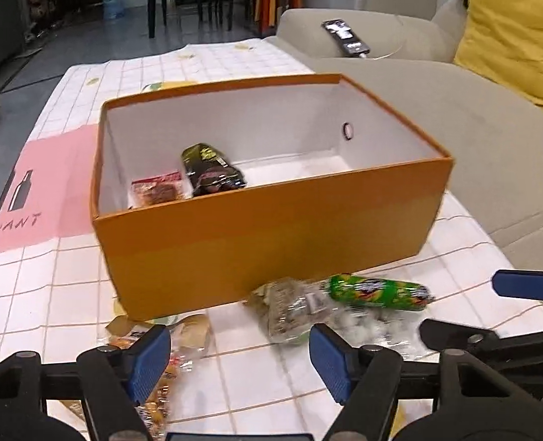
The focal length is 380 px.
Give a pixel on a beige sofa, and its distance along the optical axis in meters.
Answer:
[514,149], 0.582 meters

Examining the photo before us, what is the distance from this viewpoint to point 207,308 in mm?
307

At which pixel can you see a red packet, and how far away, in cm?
(158, 192), 40.3 cm

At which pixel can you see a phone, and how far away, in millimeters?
[346,36], 965 millimeters

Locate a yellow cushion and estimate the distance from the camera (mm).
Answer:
(529,34), 741 mm

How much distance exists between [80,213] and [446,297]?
15.84 inches

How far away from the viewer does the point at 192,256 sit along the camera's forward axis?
0.861 feet

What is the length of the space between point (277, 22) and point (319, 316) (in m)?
2.878

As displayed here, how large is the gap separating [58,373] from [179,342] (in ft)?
0.615

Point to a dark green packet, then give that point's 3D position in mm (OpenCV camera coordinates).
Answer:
(213, 169), at (-63, -56, 406)

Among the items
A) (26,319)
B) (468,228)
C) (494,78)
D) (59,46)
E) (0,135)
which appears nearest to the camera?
(26,319)

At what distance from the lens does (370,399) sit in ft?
0.242

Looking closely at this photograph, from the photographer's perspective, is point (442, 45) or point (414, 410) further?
point (442, 45)

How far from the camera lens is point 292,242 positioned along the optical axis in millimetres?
288

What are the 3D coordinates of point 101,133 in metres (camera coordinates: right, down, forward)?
(-0.162, -0.086, 0.329)

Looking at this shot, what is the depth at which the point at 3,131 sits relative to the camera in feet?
4.928

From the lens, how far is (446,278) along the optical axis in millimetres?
344

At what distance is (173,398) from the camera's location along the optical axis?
0.243 meters

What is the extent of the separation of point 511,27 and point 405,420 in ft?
3.467

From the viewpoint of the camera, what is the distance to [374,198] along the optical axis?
11.33 inches

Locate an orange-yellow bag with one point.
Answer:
(163, 380)

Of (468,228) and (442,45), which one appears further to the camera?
(442,45)

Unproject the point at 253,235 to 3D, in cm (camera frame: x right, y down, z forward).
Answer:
(-1.3, 1.1, 26.9)
